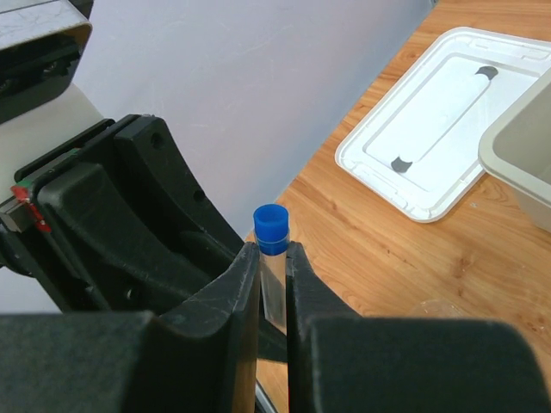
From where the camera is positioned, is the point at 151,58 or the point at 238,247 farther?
the point at 151,58

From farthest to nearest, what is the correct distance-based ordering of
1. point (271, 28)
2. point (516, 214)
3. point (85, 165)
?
point (271, 28) → point (516, 214) → point (85, 165)

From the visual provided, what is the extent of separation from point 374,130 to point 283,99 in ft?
0.528

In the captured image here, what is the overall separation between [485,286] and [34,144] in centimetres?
42.0

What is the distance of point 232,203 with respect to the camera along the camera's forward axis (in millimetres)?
670

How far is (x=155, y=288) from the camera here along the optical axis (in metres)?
0.150

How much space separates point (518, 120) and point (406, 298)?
0.230 metres

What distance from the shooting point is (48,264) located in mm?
149

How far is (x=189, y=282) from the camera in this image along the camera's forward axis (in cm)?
15.4

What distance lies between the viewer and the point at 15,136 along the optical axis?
0.477 feet

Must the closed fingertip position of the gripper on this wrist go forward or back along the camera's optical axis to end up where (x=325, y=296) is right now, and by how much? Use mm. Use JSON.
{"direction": "back", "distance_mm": 59}

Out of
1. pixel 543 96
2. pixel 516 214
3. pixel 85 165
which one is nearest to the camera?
pixel 85 165

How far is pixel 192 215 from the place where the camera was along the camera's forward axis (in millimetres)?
166

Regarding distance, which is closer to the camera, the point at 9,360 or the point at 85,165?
the point at 9,360

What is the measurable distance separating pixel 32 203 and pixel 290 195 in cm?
52.0

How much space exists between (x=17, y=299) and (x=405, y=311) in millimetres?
543

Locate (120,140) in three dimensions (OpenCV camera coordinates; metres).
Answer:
(-0.063, -0.027, 0.153)

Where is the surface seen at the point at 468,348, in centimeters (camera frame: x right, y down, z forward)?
(1.7, 1.3, 3.2)

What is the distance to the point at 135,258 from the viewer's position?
144 millimetres

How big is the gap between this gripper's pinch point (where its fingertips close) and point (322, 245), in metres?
0.408

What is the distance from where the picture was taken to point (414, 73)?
0.592m

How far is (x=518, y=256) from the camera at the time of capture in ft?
1.268

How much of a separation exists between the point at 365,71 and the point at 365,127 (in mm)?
154

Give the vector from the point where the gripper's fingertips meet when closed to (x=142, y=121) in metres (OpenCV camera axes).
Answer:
(-0.057, -0.055, 0.011)

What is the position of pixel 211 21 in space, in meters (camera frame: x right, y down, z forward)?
(-0.089, -0.257, 0.514)

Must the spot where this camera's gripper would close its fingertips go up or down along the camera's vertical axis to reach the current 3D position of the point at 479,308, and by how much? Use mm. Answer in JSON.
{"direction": "down", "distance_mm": 90}

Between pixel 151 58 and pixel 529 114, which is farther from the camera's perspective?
pixel 151 58
